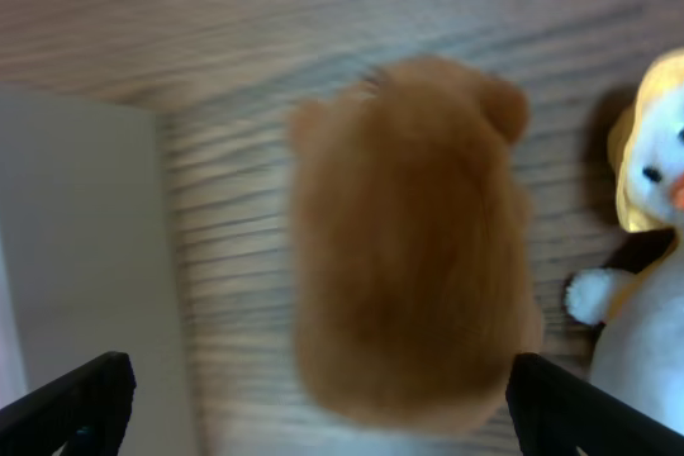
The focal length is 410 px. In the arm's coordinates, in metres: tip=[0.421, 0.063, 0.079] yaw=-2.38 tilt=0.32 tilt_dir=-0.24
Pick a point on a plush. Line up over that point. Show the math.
Plush: at (656, 365)
Where the gripper would land: (350, 275)
Error right in the image ≈ 0.091 m
Error up in the image ≈ -0.005 m
Image right, in the arm's axes = (cos(yaw), sin(yaw)) = (cos(-2.38), sin(-2.38)) = (-0.724, -0.690)
Image up, in the arm's axes = (-sin(yaw), cos(yaw)) = (0.690, -0.724)
Move = error right × image right + error up × image up = 0.091 × (-0.724, -0.690) + (-0.005) × (0.690, -0.724) = (-0.069, -0.059) m
Target = tip + move = (0.421, 0.063) + (-0.069, -0.059) = (0.352, 0.004) m
Length of the move = √((-0.069)² + (-0.059)²) = 0.091 m
Lined up before moving (within 0.02 m)? 0.091 ≥ 0.02, so no
